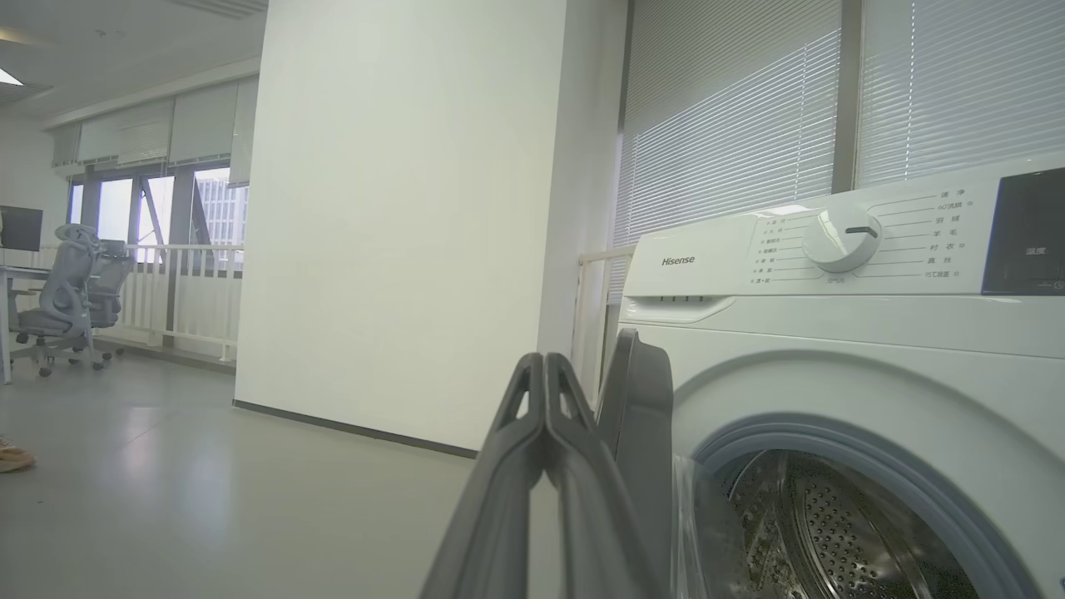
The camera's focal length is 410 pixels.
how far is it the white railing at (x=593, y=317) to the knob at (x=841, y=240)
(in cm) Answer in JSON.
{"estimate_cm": 168.1}
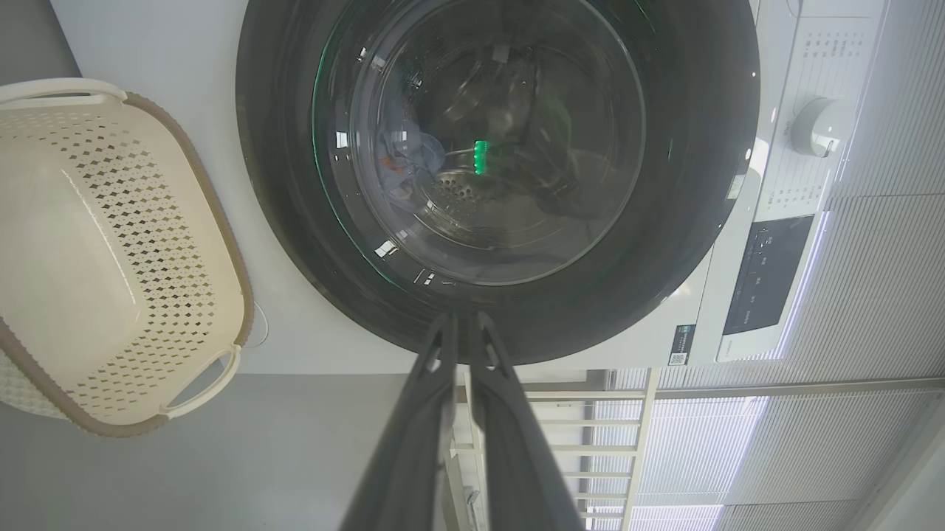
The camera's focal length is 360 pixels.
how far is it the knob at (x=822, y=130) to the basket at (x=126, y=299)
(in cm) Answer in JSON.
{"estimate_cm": 83.1}
